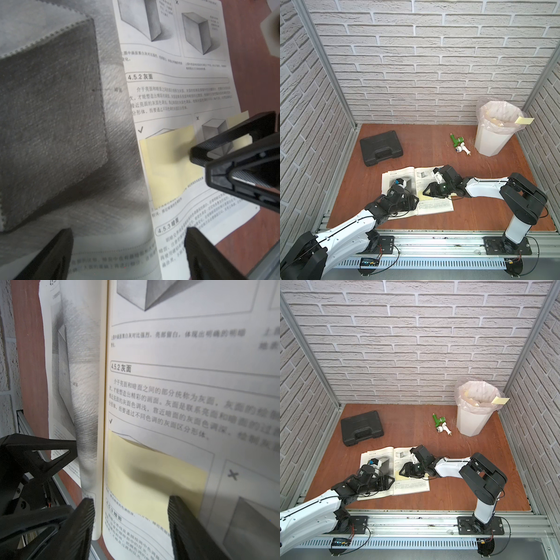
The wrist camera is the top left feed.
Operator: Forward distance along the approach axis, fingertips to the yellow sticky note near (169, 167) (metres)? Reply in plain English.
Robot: Measured along the approach axis, the fingertips are short of the yellow sticky note near (169, 167) by 0.056 metres.
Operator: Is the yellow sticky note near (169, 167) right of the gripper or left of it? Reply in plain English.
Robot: With respect to the fingers, the yellow sticky note near (169, 167) is located on the right.
